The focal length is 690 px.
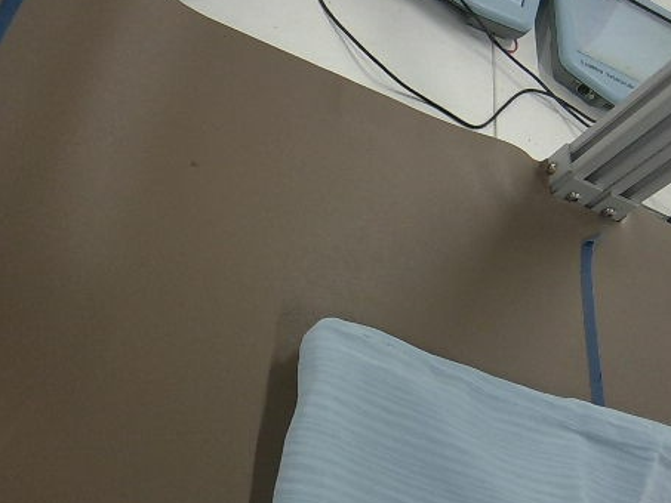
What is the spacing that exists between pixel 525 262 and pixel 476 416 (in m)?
0.125

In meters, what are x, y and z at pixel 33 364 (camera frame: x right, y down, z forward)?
(-0.130, 0.049, 0.291)

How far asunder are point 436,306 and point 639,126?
0.576 feet

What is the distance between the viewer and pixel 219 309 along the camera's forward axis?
0.344m

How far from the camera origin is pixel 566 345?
0.442m

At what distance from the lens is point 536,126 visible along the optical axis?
728mm

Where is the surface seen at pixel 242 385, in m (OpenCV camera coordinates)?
(-0.045, 0.065, 0.331)

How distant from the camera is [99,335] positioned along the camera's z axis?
1.019ft

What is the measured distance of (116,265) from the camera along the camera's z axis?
0.330m

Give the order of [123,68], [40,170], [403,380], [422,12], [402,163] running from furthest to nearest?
[422,12] → [402,163] → [123,68] → [403,380] → [40,170]

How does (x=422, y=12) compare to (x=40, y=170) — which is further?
(x=422, y=12)

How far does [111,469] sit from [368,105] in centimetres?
28.8

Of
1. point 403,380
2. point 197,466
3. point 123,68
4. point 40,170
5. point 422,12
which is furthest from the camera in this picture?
point 422,12

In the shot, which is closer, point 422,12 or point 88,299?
point 88,299

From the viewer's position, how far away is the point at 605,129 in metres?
0.470

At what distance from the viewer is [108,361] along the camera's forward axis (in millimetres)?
306

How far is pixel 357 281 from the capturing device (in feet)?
1.288

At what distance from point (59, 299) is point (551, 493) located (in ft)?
0.910

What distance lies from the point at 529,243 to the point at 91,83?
295mm

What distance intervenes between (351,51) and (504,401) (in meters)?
0.390

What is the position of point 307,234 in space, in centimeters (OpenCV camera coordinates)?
(-1.6, -1.0, 39.3)

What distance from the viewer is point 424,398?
0.370 meters
